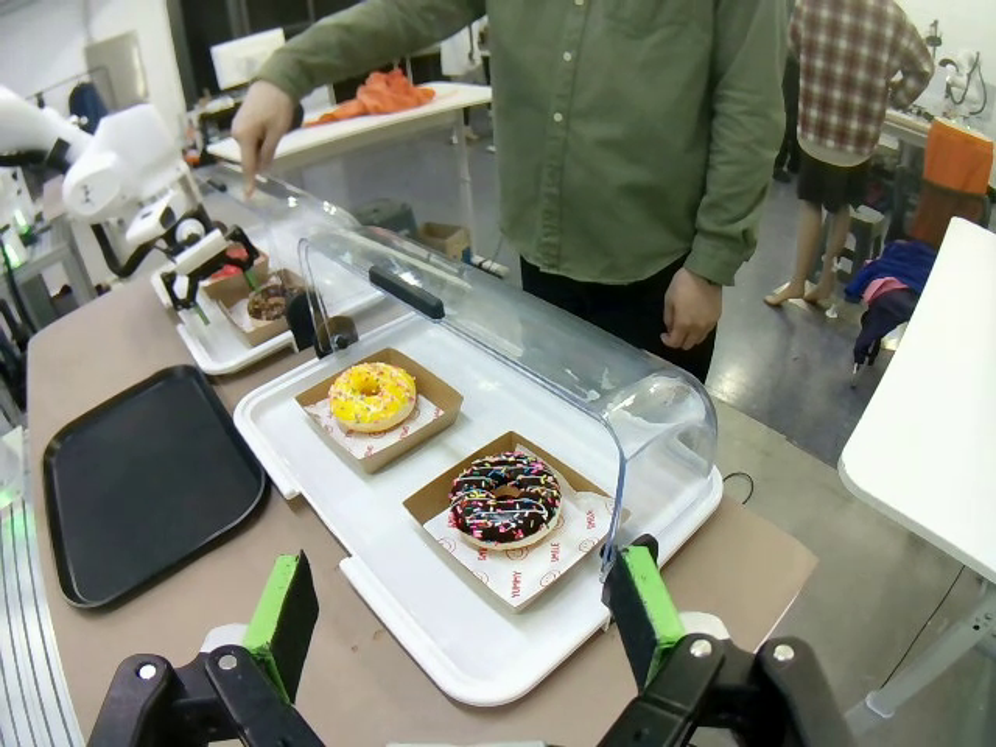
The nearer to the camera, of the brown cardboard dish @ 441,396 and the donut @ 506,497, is the donut.
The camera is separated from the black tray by 21.8in.
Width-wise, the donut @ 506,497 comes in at 3.5in.
